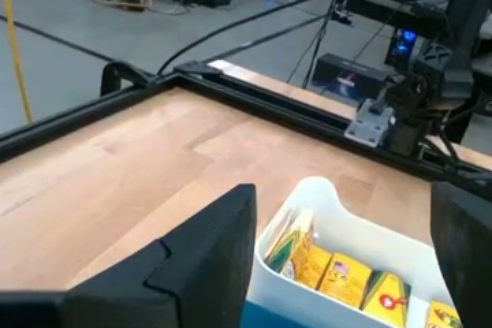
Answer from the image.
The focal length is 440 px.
How much up-down offset separates the yellow packet at (384, 305) from the TCP's approach line in the tool frame?
Nudge it 20.9 cm down.
Is the gripper going to be short of the yellow packet at (384, 305) even after moving 9 cm in the direction it points? Answer yes or no.
Yes
left/right distance from the fingertips to the yellow packet at (384, 305)
That's 5.9 cm to the right.
